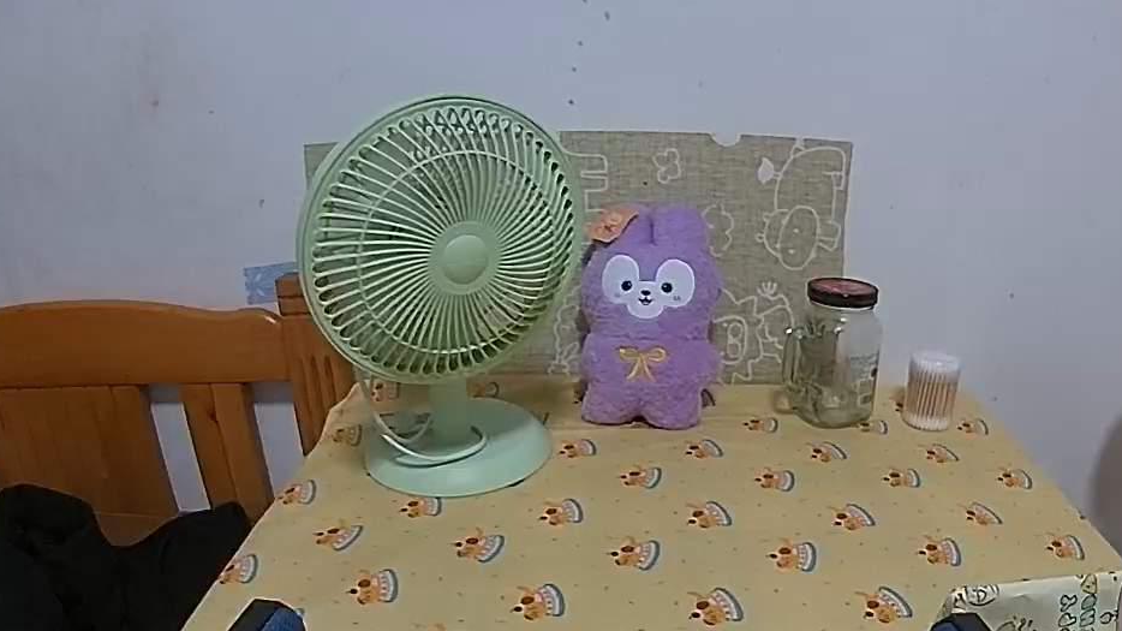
If the column index for the purple plush rabbit were accidentally copied from the green desk fan, would it be too small or too large, with columns numbered left to right? too small
After a horizontal mirror of the image, is the green desk fan found to the right or left of the purple plush rabbit? right
